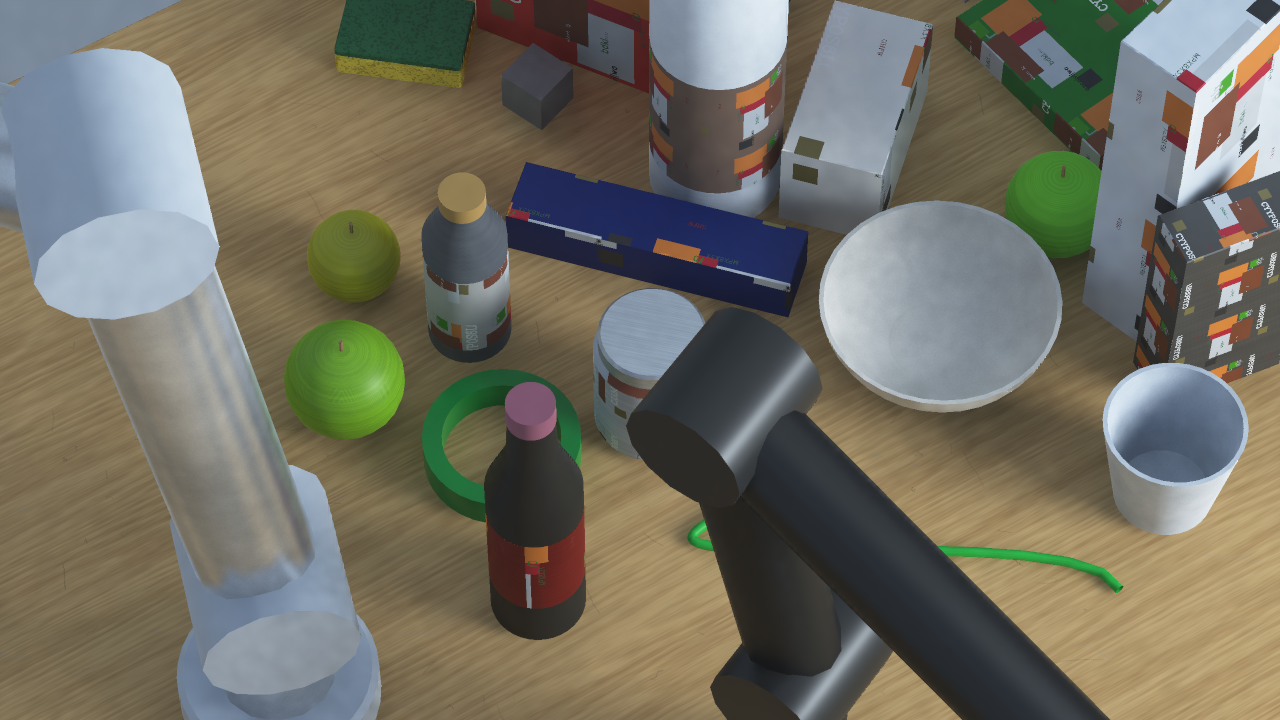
How far away does the bowl at (940, 305) sit from the point where this was shot?
A: 1.1 m
B: 4.8 m
C: 3.0 m
D: 1.8 m
C
Estimate how far from the lens the bottle at (535, 522) is.
A: 4.9 m
B: 2.7 m
C: 15.8 m
D: 8.8 m
B
Work out how far the surface at (892, 49) is from the camera's viewpoint.
A: 6.1 m
B: 3.0 m
C: 1.4 m
D: 0.7 m
B
In this photo, does the box at (1216, 284) lie less than 1 m from the point the shot was taken from?
A: Yes
B: No
B
Estimate how far from the lens the surface at (707, 94) is.
A: 2.9 m
B: 4.3 m
A
what depth is the surface at (406, 609) at
A: 4.8 m
B: 2.8 m
B
